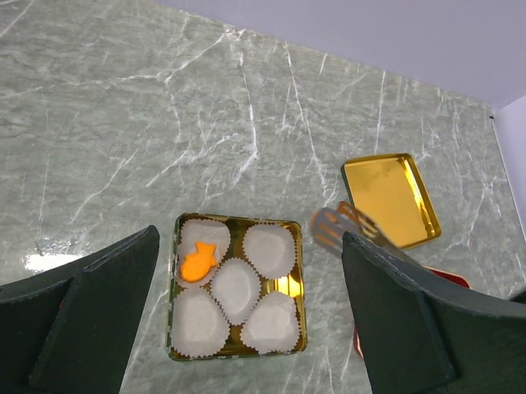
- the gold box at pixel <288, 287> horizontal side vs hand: Right
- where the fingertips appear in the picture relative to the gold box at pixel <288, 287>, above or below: Above
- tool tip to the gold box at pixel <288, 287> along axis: 0.107 meters
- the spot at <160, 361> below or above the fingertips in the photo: Below
